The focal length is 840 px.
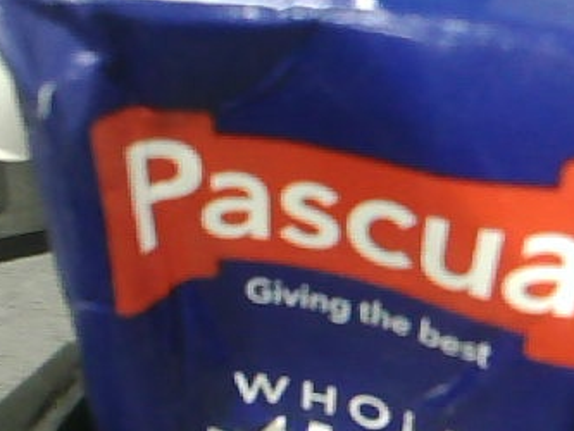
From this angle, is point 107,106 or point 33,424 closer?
point 107,106

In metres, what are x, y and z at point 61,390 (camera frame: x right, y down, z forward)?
(-0.024, 0.019, 0.092)

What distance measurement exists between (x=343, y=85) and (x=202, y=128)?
12mm

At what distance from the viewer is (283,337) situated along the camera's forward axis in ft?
0.26

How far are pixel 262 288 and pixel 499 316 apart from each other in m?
0.02

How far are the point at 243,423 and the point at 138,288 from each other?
0.072ft

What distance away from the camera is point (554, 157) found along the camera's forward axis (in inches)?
2.37

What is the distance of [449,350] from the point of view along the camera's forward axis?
2.94 inches

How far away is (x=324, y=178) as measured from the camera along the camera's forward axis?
0.215 feet

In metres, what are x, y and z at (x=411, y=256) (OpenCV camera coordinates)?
(0.010, 0.003, 0.069)

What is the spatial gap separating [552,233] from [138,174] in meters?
0.03

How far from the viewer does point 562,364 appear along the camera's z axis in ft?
0.24

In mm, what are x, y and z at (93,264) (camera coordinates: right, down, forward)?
(-16, 4, 72)

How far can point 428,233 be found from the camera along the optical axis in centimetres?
6.7

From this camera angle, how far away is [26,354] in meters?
0.35

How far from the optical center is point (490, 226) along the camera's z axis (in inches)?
2.56

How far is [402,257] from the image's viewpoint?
0.226ft

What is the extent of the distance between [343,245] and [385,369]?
15 millimetres

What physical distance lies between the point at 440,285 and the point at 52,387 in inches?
1.83

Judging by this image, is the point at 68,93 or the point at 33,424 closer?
the point at 68,93
